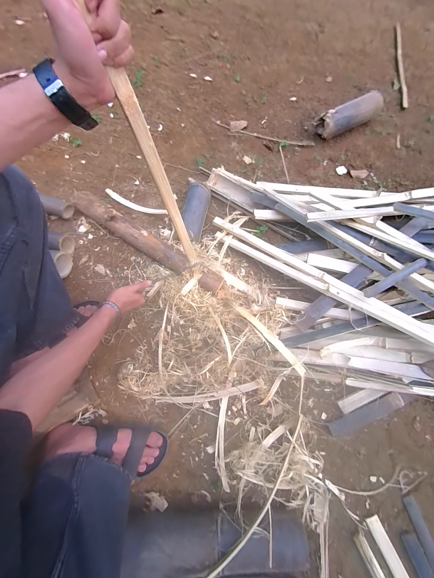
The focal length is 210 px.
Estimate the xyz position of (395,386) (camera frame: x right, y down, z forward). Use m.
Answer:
(0.505, 0.277, 0.591)

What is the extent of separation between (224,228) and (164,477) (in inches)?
28.62

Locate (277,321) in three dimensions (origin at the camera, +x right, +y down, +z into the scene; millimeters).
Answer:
(185, 101, 641)

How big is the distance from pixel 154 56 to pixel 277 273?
1.309 meters

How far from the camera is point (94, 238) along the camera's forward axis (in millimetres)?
722

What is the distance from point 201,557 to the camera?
407 mm

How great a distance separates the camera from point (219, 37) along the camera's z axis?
1.191 meters

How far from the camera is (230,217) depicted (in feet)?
2.637

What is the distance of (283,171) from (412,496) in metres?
1.127

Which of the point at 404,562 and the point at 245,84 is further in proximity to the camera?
the point at 245,84

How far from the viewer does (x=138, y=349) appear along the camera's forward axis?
1.953 feet

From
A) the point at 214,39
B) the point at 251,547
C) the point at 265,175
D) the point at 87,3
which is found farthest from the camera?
the point at 214,39

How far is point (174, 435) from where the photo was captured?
0.539 meters

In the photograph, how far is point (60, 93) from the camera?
0.795 ft

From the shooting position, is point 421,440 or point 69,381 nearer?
point 69,381

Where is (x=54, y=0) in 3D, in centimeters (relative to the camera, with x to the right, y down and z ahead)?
(-15.4, -27.5, 19.9)

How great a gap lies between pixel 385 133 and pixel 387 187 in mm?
275

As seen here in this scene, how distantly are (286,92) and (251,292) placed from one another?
1.108 meters

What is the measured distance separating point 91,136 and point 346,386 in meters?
1.344

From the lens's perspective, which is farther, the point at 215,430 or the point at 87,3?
the point at 215,430

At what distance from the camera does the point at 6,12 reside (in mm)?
1067

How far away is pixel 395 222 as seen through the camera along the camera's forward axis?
0.748 metres

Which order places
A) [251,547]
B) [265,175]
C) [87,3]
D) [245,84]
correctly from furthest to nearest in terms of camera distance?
1. [245,84]
2. [265,175]
3. [251,547]
4. [87,3]
